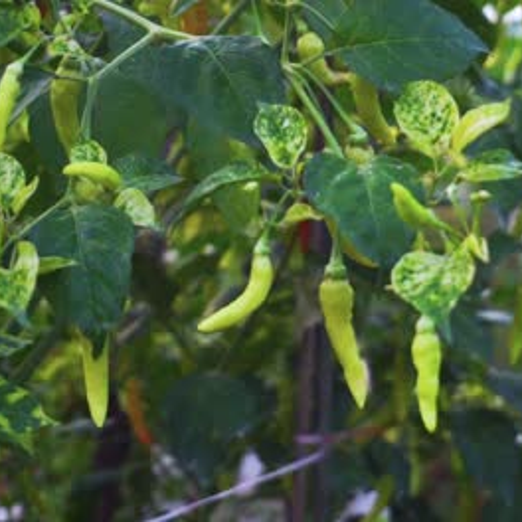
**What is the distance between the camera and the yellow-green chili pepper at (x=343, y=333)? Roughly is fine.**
~0.77 m

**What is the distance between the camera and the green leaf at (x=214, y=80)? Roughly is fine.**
~0.78 m

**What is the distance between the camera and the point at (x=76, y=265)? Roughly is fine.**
~0.74 m

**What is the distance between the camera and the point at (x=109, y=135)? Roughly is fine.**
~0.81 m

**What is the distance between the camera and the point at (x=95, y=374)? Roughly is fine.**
~0.79 m

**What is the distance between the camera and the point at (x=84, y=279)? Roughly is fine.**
~0.75 m

